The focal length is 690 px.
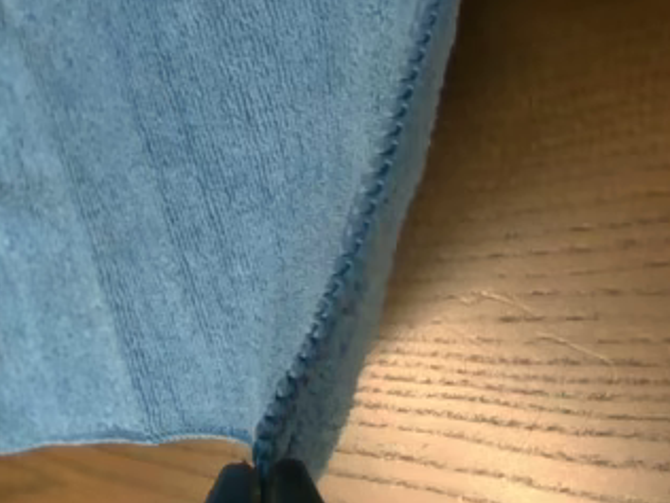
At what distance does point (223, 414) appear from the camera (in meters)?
0.217

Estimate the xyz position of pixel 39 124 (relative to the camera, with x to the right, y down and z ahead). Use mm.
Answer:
(-97, -42, 215)

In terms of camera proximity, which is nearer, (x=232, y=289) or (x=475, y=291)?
(x=475, y=291)

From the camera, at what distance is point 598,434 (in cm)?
17.0

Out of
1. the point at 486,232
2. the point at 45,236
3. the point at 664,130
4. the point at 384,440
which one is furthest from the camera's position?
the point at 45,236

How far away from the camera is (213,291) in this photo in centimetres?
20.5

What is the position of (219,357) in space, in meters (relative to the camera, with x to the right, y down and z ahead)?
(-0.036, 0.033, 0.211)

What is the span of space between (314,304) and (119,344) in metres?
0.079

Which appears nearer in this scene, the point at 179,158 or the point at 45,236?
the point at 179,158

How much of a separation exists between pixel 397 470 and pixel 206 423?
6.4 centimetres

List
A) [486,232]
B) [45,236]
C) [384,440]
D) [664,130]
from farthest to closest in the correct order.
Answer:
[45,236]
[384,440]
[486,232]
[664,130]

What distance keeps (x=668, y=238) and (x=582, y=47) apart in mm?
44

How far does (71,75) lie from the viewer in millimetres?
205

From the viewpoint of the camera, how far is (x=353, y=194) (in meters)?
0.179

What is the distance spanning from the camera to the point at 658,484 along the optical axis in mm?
168

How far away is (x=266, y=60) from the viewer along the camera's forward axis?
17.7 centimetres

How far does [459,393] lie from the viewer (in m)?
0.183

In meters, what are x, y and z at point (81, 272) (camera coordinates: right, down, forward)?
(-0.086, 0.007, 0.226)

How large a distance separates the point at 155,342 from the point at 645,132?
0.151 meters

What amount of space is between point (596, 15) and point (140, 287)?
0.484ft

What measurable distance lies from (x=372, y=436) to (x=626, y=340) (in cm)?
7.3

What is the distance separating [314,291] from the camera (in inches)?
7.38

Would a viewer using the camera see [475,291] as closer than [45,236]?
Yes
